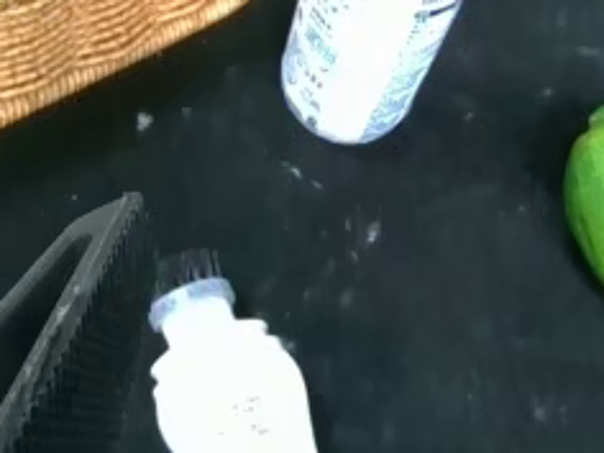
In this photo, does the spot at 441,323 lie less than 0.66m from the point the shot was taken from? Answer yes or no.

yes

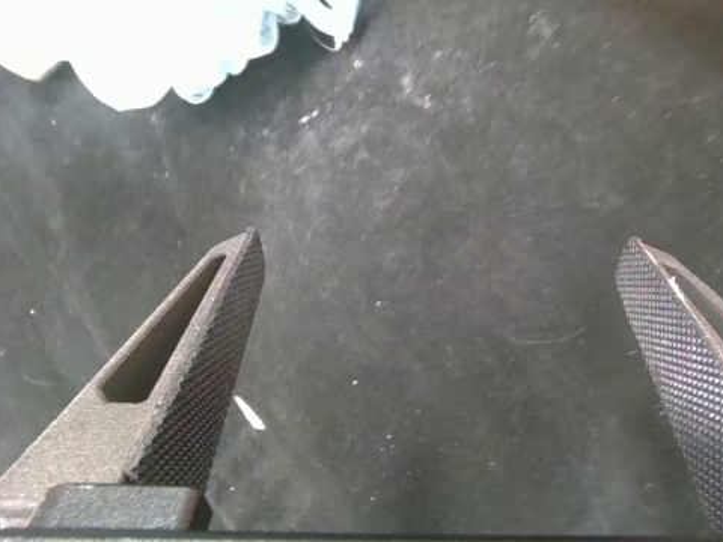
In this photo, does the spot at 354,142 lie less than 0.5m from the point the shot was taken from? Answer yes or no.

yes

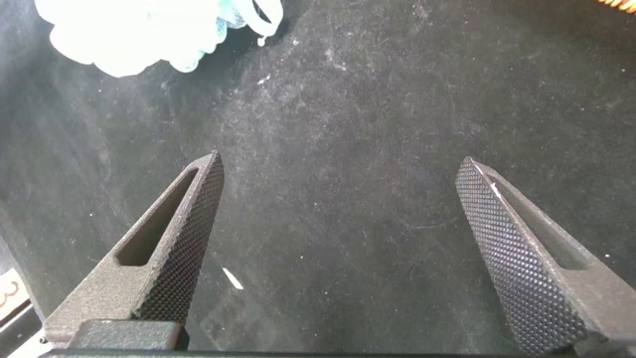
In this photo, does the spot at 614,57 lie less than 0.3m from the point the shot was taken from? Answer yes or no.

yes

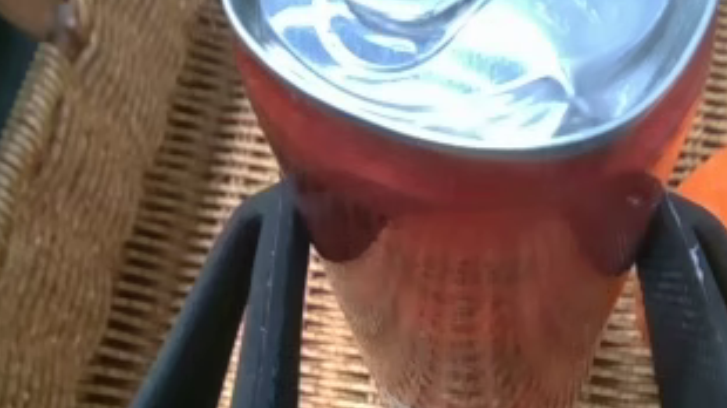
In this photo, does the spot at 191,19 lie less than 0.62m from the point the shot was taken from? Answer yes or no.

yes

